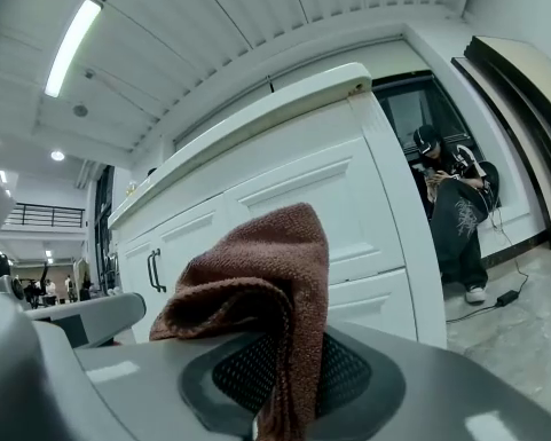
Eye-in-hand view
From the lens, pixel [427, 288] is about 19.0 centimeters away.
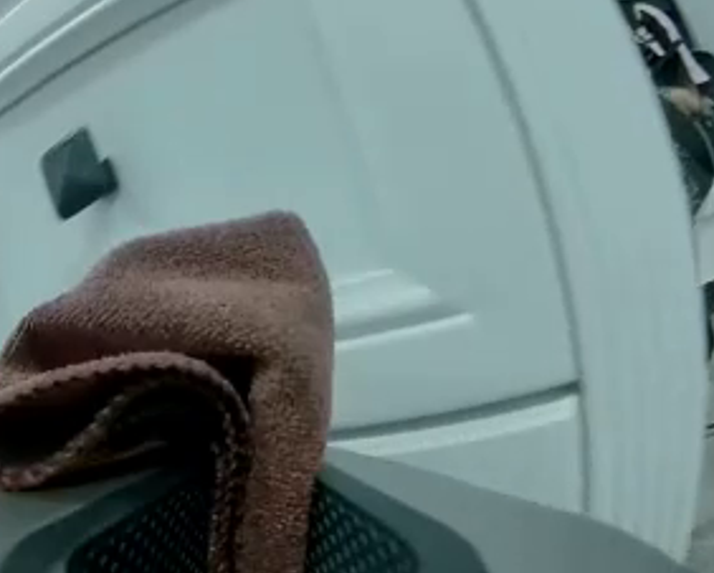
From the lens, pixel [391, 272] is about 12.7 centimeters away.
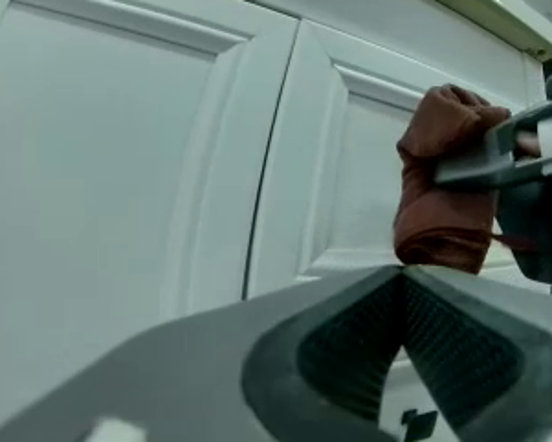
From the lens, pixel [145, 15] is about 17.7 centimeters away.
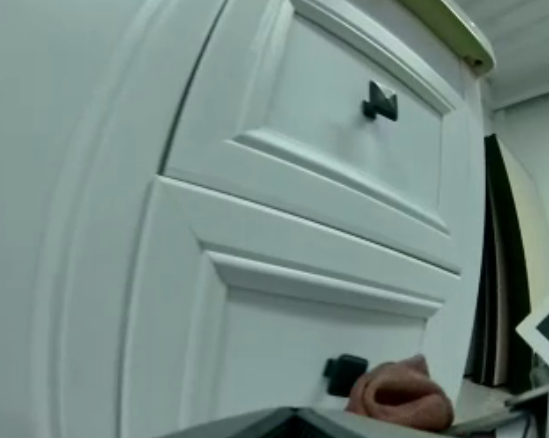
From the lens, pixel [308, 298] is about 16.9 centimeters away.
